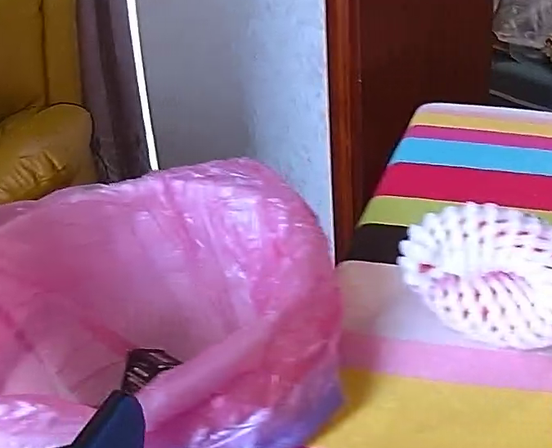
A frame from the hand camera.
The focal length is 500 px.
How far into the scene is the surface at x=304, y=432, counting from the camera?
(A) 388mm
(B) 179mm
(B)
Estimate the distance from the camera to the pink-lined bin at x=110, y=290.
(A) 194mm
(B) 708mm
(C) 371mm
(D) 102mm
(C)
Let me know the depth of the surface at x=320, y=355.
(A) 313mm
(B) 118mm
(C) 193mm
(C)
Let me check the distance from the surface at x=235, y=171 to the surface at x=320, y=355.
(A) 160mm
(B) 78mm
(A)
Give me the depth of the surface at x=542, y=67.
(A) 5429mm
(B) 2761mm
(C) 1404mm
(C)
